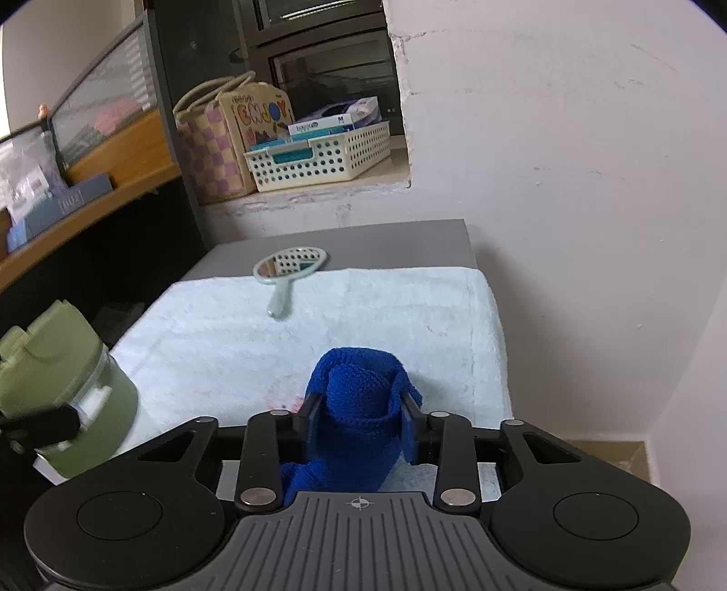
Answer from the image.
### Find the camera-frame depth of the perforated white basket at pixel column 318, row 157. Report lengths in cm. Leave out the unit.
51.8

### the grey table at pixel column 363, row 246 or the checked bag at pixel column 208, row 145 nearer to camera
grey table

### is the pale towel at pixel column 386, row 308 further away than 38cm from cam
No

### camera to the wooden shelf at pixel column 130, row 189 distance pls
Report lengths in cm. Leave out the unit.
44.1

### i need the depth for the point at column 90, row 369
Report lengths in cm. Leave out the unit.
12.9

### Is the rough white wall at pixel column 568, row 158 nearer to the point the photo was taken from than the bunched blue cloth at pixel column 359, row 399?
No

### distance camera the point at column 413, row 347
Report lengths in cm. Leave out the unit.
25.2

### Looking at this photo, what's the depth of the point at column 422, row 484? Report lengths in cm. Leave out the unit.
16.3

